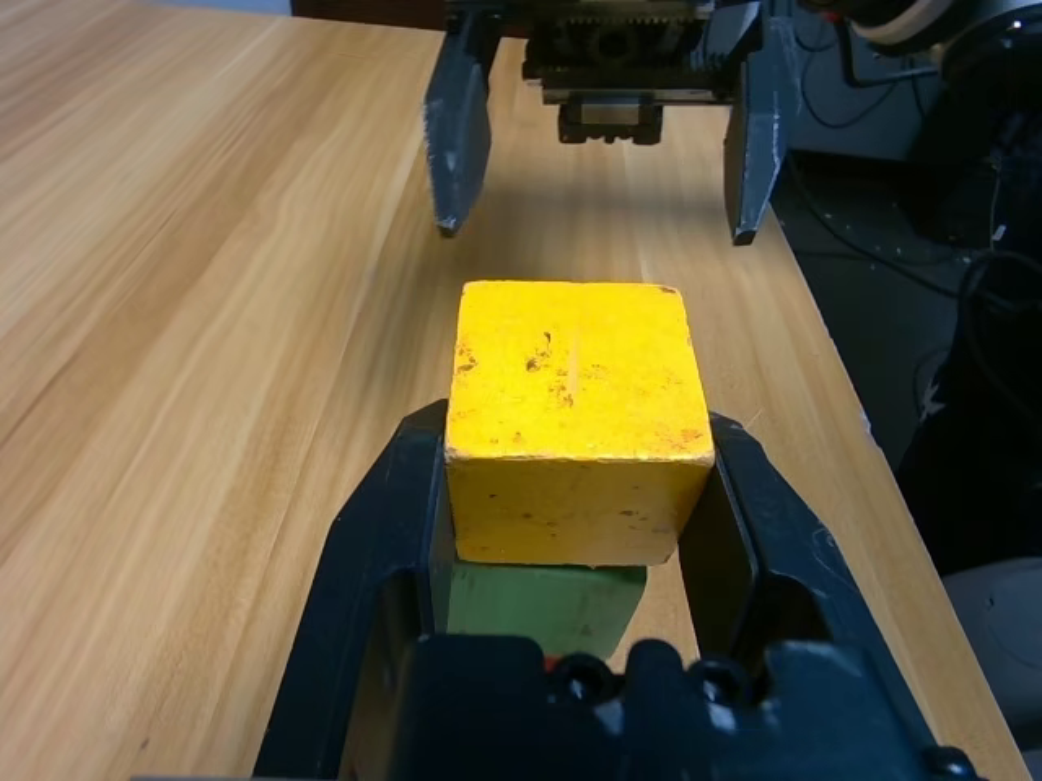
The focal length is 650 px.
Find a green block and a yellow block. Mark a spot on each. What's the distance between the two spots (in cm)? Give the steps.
Green block: pixel (573, 609), depth ≈ 12.9 cm
Yellow block: pixel (580, 443), depth ≈ 9.4 cm
Gap in the image plane ≈ 3.6 cm
Depth gap = 12.9 - 9.4 = 3.5 cm
Distance = sqrt(gap in the image plane^2 + depth gap^2) = sqrt(3.6^2 + 3.5^2) = 5.0 cm
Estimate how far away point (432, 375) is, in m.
0.276
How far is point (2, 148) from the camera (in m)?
0.384
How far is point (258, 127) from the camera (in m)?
0.434
